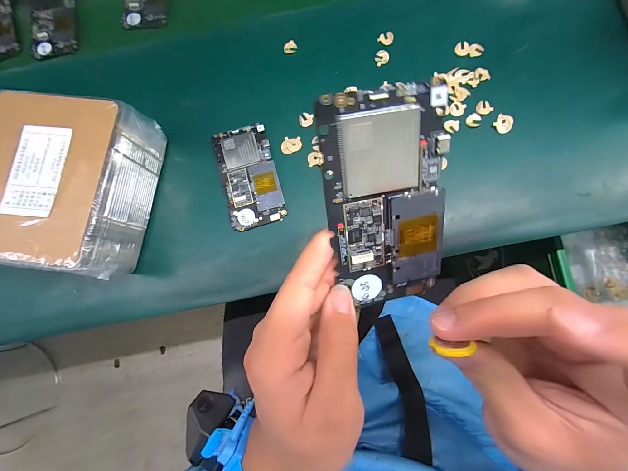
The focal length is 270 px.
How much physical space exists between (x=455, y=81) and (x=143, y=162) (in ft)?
1.258

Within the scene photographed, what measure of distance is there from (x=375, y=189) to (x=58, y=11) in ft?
1.855

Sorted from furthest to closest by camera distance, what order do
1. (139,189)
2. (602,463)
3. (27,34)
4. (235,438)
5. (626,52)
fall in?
(27,34) → (626,52) → (139,189) → (235,438) → (602,463)

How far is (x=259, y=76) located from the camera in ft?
1.169

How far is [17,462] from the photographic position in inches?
37.05

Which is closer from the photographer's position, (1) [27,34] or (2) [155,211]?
(2) [155,211]

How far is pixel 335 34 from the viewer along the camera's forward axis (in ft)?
1.164

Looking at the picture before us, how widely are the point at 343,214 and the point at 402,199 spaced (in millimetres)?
33

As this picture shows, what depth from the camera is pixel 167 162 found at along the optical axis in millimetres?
339

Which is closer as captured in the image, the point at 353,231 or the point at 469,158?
the point at 353,231

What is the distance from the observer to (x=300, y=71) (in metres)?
0.353

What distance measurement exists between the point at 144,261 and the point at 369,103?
0.310 metres

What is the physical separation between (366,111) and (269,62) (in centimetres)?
29.7

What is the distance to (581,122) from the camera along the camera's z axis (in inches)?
13.10

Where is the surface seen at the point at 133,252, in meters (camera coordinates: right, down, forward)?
(-0.201, 0.019, 0.304)

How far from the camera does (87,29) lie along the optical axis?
0.392 m

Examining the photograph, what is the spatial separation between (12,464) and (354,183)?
1575 millimetres

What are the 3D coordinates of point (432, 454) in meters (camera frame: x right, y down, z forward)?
(0.135, 0.249, 0.310)

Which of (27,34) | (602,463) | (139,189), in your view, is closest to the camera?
(602,463)

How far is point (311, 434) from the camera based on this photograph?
13.8 centimetres

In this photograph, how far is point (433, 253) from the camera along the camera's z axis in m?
0.167

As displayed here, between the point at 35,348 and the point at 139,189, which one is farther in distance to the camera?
the point at 35,348

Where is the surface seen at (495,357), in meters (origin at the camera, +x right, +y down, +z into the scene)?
(0.086, 0.058, 0.129)
